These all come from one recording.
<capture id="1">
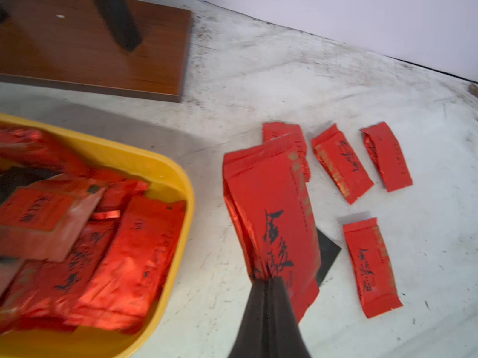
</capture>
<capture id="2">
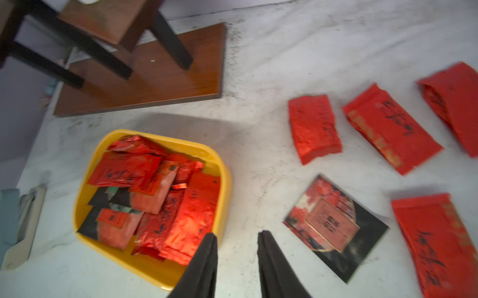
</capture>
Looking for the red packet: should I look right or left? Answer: Right.
